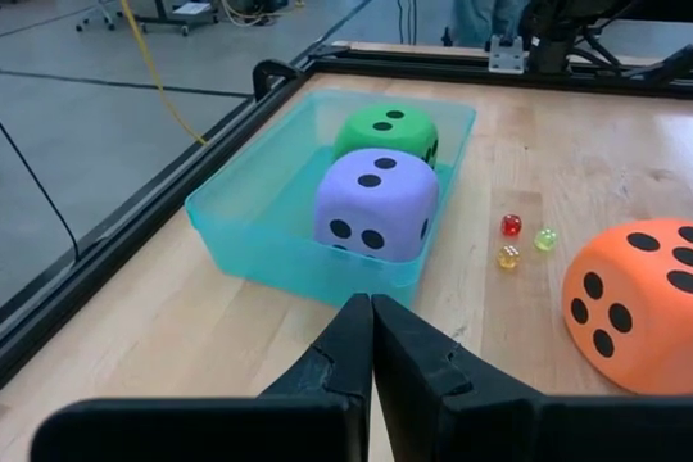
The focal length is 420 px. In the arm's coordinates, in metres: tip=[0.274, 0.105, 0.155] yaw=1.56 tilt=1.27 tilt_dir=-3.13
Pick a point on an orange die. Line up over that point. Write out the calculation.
Orange die: pixel (651, 280)
Going straight down, the gripper lands: below the picture
Gap right in the picture ~ 0.158 m
Gap up in the picture ~ 0.086 m
Picture right, in the arm's axes = (cos(yaw), sin(yaw)) = (cos(1.56), sin(1.56)) = (0.011, 1.000)
Picture up, in the arm's axes = (-sin(yaw), cos(yaw)) = (-1.000, 0.011)
Move = gap right * picture right + gap up * picture up = 0.158 * (0.011, 1.000) + 0.086 * (-1.000, 0.011) = (-0.084, 0.159) m
Target = tip + move = (0.274, 0.105) + (-0.084, 0.159) = (0.190, 0.264) m
Distance to move = sqrt((-0.084)**2 + 0.159**2) = 0.180 m
Lined up before the move (within 0.02 m)? 0.180 >= 0.02, so no
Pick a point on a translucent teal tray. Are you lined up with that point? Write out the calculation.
Translucent teal tray: pixel (248, 207)
Going straight down, the gripper lands: below the picture
Gap right in the picture ~ -0.094 m
Gap up in the picture ~ 0.245 m
Picture right, in the arm's axes = (cos(yaw), sin(yaw)) = (cos(1.56), sin(1.56)) = (0.011, 1.000)
Picture up, in the arm's axes = (-sin(yaw), cos(yaw)) = (-1.000, 0.011)
Move = gap right * picture right + gap up * picture up = -0.094 * (0.011, 1.000) + 0.245 * (-1.000, 0.011) = (-0.246, -0.091) m
Target = tip + move = (0.274, 0.105) + (-0.246, -0.091) = (0.028, 0.014) m
Distance to move = sqrt((-0.246)**2 + (-0.091)**2) = 0.262 m
Lined up (within 0.02 m)? 0.262 >= 0.02, so no
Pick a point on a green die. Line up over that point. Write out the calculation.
Green die: pixel (388, 126)
Going straight down, the gripper lands: below the picture
Gap right in the picture ~ 0.036 m
Gap up in the picture ~ 0.275 m
Picture right, in the arm's axes = (cos(yaw), sin(yaw)) = (cos(1.56), sin(1.56)) = (0.011, 1.000)
Picture up, in the arm's axes = (-sin(yaw), cos(yaw)) = (-1.000, 0.011)
Move = gap right * picture right + gap up * picture up = 0.036 * (0.011, 1.000) + 0.275 * (-1.000, 0.011) = (-0.275, 0.039) m
Target = tip + move = (0.274, 0.105) + (-0.275, 0.039) = (-0.001, 0.144) m
Distance to move = sqrt((-0.275)**2 + 0.039**2) = 0.278 m
Lined up before the move (within 0.02 m)? 0.278 >= 0.02, so no
